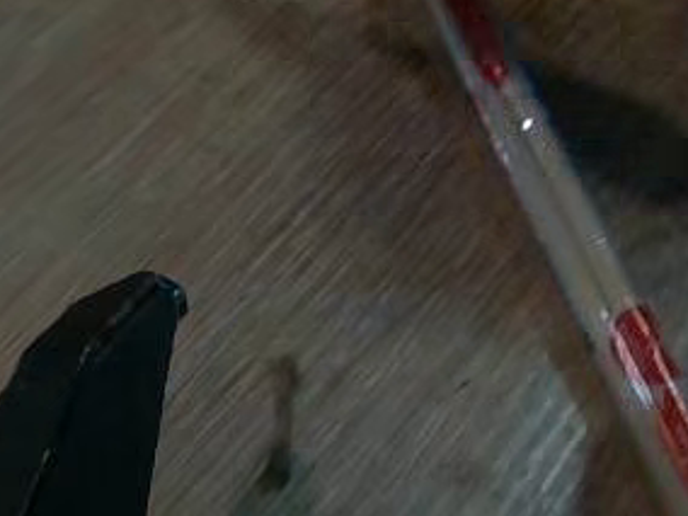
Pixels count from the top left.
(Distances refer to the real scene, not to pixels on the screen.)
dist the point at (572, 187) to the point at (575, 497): 4.3 cm.
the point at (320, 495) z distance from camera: 13.1 cm.
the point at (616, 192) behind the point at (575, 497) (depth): 2.4 cm.
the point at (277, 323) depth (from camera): 14.2 cm.
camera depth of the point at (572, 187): 14.1 cm.
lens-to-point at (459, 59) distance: 15.1 cm.
